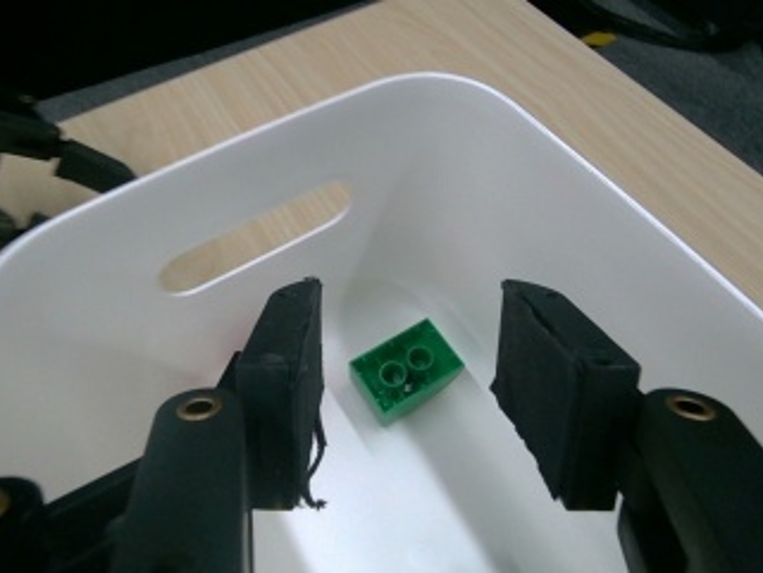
estimated width of the green brick - 0.05 meters.
closer: the white plastic bin or the green brick - The white plastic bin.
